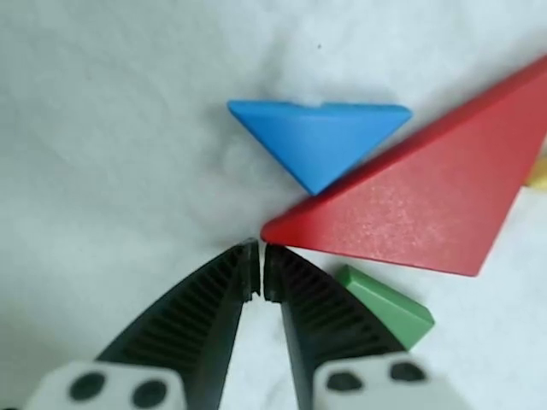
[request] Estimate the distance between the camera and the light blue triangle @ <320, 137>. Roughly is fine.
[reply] ~10 centimeters
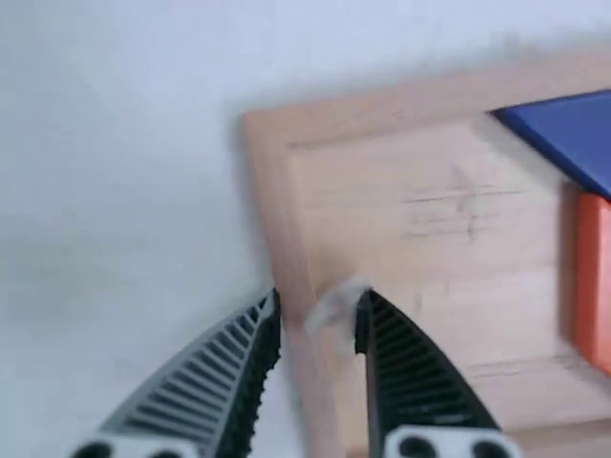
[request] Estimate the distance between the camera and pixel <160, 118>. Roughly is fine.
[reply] ~11 centimeters
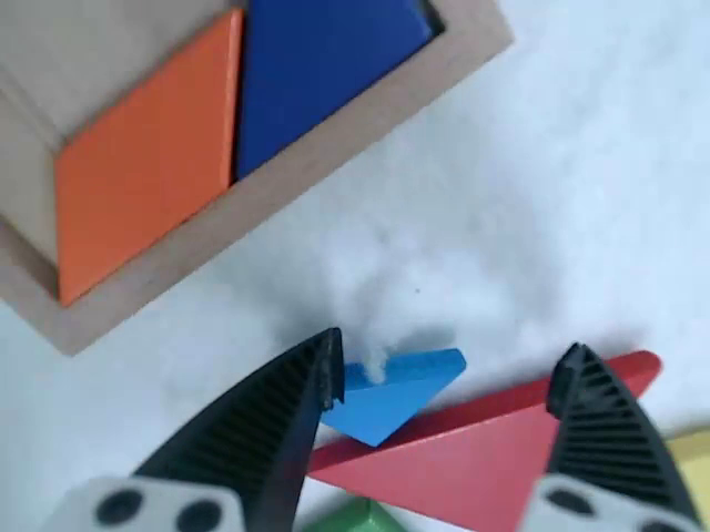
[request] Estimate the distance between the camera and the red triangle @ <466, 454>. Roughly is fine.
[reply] ~13 centimeters
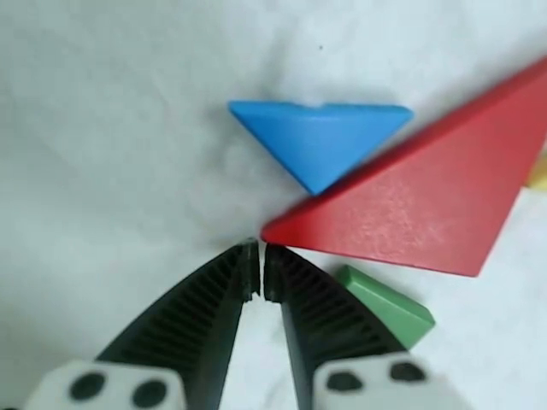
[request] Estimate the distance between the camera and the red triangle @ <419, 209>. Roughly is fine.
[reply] ~11 centimeters
